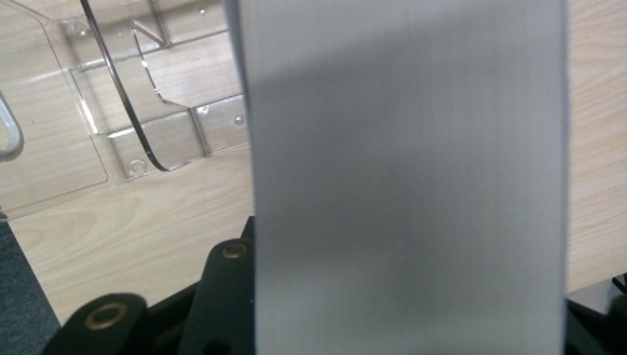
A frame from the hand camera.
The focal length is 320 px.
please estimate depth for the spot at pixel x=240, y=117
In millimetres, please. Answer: 295 millimetres.
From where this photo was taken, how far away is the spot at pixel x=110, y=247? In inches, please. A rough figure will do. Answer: 12 inches.
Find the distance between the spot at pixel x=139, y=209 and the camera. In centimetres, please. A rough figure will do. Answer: 29 centimetres.
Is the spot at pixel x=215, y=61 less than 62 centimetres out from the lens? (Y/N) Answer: Y.
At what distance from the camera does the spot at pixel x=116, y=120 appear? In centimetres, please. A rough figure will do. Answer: 28 centimetres.
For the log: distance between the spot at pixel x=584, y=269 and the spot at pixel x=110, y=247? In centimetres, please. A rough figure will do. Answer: 51 centimetres.
